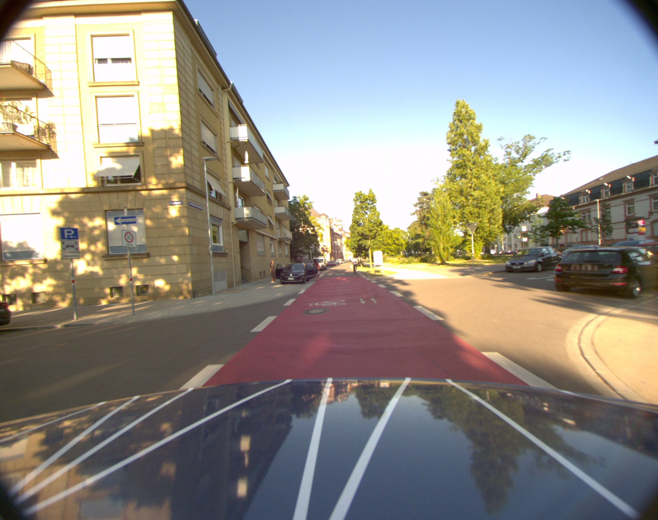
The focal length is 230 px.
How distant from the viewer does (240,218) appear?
16.2m

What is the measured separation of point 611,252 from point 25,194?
22454 mm

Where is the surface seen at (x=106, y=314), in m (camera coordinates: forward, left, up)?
(9.12, 8.84, -2.05)

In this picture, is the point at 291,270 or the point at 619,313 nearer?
the point at 619,313

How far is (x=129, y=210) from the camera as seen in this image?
10.9 m

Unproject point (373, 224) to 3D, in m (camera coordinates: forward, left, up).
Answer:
(26.84, -4.98, 4.46)

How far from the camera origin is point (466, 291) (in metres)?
8.92

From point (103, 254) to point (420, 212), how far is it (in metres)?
75.0

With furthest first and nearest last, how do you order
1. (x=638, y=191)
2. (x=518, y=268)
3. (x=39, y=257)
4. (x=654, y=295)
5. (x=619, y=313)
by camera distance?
1. (x=638, y=191)
2. (x=518, y=268)
3. (x=39, y=257)
4. (x=654, y=295)
5. (x=619, y=313)

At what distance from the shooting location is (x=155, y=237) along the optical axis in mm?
10977

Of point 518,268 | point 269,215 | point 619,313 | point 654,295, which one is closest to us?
point 619,313

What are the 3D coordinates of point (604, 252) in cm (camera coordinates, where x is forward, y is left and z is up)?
(682, -810, 29)

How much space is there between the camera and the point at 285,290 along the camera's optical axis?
46.4ft

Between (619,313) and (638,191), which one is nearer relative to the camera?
(619,313)

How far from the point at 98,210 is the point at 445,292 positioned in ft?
52.1

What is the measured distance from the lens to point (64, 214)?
10.8 metres

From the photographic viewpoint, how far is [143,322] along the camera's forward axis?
25.7 feet

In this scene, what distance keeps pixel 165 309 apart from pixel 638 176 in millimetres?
63799

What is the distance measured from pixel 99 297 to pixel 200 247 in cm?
491

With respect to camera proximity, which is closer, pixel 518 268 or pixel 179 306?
pixel 179 306

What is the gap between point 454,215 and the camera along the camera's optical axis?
101 feet

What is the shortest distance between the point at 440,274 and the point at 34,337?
64.1 ft

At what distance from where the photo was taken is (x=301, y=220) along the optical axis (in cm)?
3825
